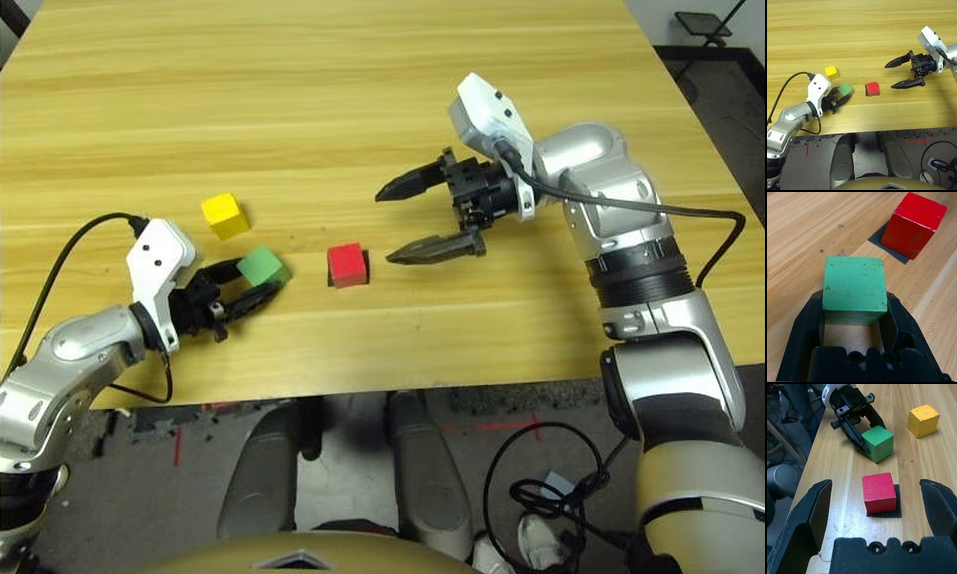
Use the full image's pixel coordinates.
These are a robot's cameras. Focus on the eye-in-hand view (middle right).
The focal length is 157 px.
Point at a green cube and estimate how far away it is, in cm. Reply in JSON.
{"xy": [855, 289], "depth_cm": 9.4}
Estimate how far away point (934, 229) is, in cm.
12.5
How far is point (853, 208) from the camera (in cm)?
19.1
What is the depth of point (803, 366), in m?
0.07
